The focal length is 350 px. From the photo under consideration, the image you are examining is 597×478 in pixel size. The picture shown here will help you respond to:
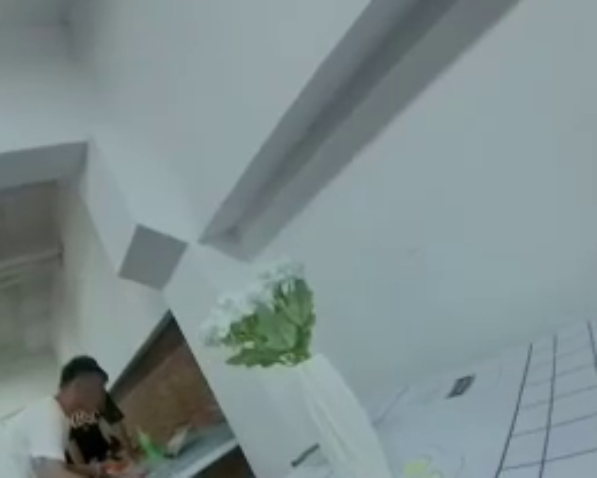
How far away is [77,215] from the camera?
2.312 m

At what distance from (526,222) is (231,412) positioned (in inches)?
47.43

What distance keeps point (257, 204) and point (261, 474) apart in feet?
3.606

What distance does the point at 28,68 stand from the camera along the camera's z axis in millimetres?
1381

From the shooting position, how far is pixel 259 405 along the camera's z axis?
3.776 feet

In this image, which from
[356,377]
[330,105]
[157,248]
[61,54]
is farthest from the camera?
[61,54]

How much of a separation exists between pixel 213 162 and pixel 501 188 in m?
0.799

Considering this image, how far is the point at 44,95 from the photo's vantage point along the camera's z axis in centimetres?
135.2

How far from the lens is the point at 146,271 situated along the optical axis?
137.7 centimetres

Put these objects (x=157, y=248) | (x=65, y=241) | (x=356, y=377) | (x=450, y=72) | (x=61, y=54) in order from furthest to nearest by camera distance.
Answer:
(x=65, y=241) > (x=61, y=54) > (x=157, y=248) > (x=356, y=377) > (x=450, y=72)

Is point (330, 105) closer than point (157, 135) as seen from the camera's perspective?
Yes

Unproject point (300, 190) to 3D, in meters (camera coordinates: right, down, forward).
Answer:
(0.009, -0.149, 1.101)

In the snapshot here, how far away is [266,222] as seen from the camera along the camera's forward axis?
1227 mm

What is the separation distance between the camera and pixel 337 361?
113.1 cm

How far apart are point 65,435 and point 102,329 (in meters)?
1.568

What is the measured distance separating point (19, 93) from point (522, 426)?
79.40 inches

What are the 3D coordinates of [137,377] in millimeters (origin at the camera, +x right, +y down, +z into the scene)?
(-1360, 1165, 2576)

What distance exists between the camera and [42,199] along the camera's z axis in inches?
101.93

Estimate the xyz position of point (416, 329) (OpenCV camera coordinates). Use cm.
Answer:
(32.5, 23.3, 93.4)

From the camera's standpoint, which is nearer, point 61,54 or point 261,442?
point 261,442

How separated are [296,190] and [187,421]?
6.171 feet

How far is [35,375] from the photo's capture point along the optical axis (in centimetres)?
429.9
